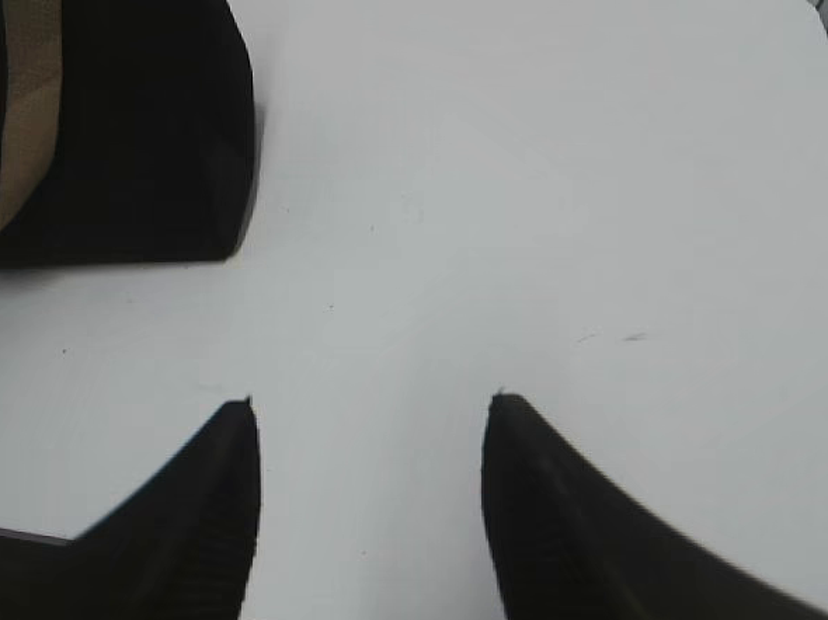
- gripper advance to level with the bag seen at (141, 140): 26.8 centimeters
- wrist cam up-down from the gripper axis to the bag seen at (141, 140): Up by 0.5 centimeters
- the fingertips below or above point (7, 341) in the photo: Below
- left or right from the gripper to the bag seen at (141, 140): Left
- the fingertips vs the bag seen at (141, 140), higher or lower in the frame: Lower
